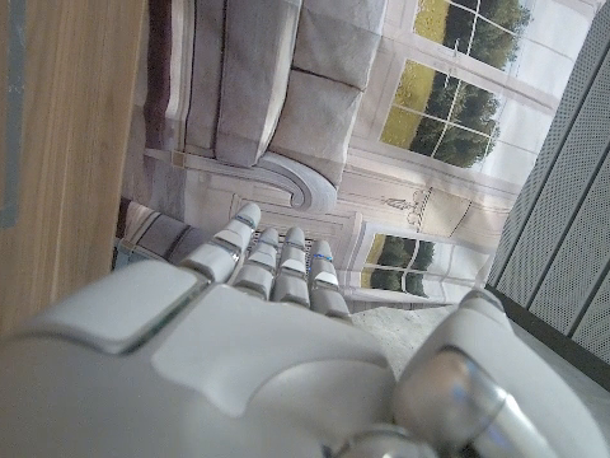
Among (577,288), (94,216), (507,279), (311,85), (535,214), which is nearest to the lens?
(94,216)

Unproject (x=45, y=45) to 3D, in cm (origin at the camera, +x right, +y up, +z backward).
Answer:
(-25.4, 16.8, -32.8)

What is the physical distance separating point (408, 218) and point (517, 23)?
44.9cm

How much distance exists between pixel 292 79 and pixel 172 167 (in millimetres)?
286

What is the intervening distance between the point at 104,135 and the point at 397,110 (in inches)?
20.70

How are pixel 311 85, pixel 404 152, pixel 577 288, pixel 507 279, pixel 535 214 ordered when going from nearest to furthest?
pixel 311 85, pixel 404 152, pixel 577 288, pixel 535 214, pixel 507 279

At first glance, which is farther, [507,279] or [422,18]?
[507,279]

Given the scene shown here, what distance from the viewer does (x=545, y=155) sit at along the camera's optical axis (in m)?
1.26

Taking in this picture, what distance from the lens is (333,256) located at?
0.69 m

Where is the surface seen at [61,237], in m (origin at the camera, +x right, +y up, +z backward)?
(-0.332, -0.012, -0.446)

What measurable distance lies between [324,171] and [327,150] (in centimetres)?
4.1

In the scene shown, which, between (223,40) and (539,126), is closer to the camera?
(223,40)

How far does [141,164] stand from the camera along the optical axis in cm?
60.2

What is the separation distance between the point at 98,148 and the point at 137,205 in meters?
0.15

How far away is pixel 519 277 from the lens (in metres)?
1.31

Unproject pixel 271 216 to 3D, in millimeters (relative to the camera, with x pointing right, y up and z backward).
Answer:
(-69, 24, -636)

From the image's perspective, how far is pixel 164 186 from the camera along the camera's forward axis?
0.61m

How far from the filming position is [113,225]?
60.7 centimetres

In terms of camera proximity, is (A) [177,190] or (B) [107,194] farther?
(A) [177,190]

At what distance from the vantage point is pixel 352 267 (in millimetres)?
709

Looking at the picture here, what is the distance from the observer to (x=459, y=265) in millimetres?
767

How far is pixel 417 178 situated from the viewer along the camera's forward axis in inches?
26.23

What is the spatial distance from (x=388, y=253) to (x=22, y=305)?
64.6 cm
